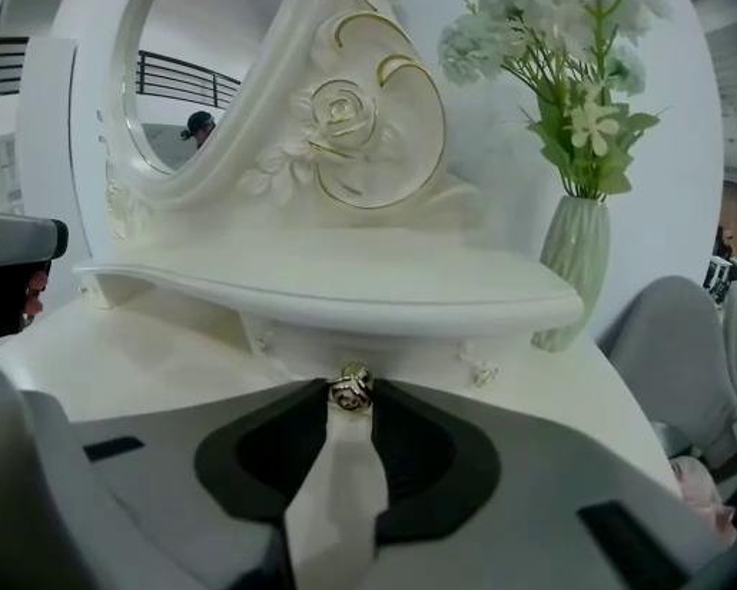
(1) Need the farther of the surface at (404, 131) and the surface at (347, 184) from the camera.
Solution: the surface at (347, 184)
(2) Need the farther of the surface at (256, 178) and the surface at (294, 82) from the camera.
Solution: the surface at (256, 178)
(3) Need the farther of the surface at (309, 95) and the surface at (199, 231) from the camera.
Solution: the surface at (199, 231)
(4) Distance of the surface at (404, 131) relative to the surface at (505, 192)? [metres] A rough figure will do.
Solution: around 0.10 metres
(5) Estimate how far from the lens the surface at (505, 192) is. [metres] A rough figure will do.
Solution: around 0.15 metres
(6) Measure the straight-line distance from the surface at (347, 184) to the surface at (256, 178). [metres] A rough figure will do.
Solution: around 0.10 metres
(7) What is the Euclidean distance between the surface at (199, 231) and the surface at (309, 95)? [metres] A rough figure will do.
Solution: around 0.23 metres
